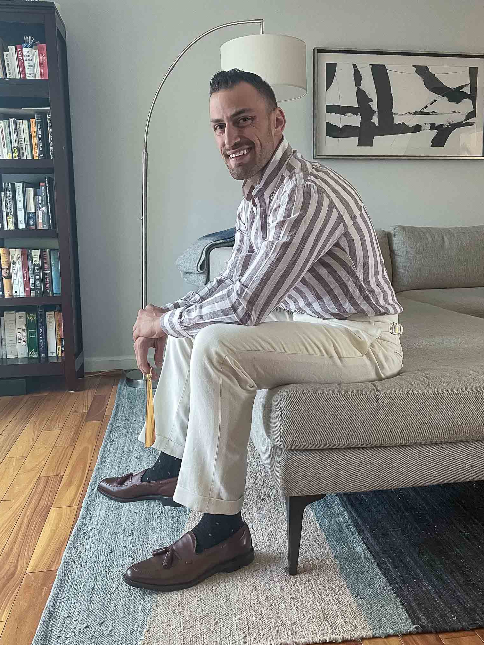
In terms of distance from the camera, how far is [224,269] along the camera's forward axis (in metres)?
2.12

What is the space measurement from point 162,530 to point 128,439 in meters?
0.74

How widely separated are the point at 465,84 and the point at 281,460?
3046 mm

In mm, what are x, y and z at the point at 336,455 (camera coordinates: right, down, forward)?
(213, 300, 1357)

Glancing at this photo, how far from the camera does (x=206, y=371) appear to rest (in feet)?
4.34

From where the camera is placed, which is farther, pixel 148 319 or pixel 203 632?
pixel 148 319

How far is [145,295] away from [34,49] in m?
1.28

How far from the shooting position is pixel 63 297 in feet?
9.73

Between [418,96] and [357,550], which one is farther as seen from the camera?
[418,96]

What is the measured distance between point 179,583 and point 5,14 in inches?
103

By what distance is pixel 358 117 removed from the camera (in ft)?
11.4

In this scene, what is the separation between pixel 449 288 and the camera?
332 cm

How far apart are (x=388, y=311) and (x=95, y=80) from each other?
2.44 m

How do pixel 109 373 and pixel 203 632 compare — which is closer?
pixel 203 632

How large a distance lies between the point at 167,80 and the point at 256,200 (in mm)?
2044

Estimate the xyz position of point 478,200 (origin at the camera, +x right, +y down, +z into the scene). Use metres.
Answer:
(1.46, -0.75, 3.68)

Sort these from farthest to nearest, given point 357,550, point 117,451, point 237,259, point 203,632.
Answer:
point 117,451, point 237,259, point 357,550, point 203,632

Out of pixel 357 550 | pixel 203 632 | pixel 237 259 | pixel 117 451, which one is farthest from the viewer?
pixel 117 451

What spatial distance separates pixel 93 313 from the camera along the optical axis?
346 centimetres

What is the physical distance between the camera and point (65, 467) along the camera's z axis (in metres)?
2.08

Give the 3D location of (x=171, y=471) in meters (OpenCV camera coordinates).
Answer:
(-0.21, 0.44, 1.77)

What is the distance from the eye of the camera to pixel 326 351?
1421 mm

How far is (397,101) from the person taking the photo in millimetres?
3493
